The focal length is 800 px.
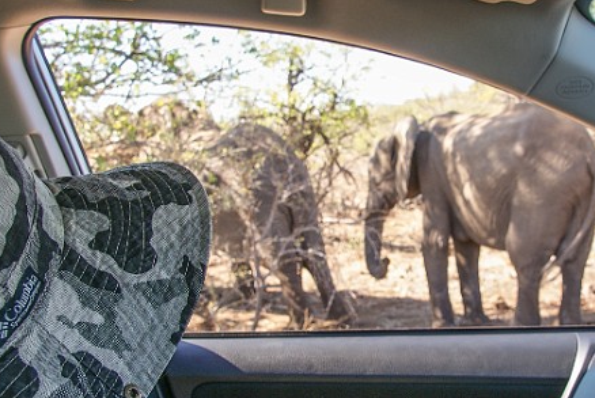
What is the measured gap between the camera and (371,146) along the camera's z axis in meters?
6.20

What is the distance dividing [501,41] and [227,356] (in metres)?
1.04

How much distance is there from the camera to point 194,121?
4.57 metres

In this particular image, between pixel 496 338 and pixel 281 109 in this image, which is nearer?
pixel 496 338

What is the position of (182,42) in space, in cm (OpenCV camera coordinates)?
(-54, -74, 395)

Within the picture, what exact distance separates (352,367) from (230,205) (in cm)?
297

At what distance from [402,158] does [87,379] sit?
17.1 ft

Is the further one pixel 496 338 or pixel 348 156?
pixel 348 156

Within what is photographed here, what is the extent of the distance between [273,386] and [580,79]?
1065 millimetres

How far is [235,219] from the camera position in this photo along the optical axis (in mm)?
5019

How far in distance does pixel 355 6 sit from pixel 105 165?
102 inches

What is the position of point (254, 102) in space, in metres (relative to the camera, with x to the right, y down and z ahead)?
(-0.24, -0.55, 4.70)

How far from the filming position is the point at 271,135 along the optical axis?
4.90 meters

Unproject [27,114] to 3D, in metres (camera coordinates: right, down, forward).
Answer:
(-0.70, -0.22, 2.20)

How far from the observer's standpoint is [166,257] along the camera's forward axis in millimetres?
1307

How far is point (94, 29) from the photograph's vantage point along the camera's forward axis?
11.6 ft

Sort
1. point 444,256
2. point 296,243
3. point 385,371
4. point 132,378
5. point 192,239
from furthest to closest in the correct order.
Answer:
point 444,256, point 296,243, point 385,371, point 192,239, point 132,378

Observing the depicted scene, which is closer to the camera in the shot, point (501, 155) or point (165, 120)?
point (165, 120)

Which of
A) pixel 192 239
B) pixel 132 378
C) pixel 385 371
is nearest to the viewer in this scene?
pixel 132 378

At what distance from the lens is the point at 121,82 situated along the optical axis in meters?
4.10

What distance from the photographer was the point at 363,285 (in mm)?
6343

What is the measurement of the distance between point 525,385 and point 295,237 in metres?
3.28

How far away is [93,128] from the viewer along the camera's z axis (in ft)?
13.4
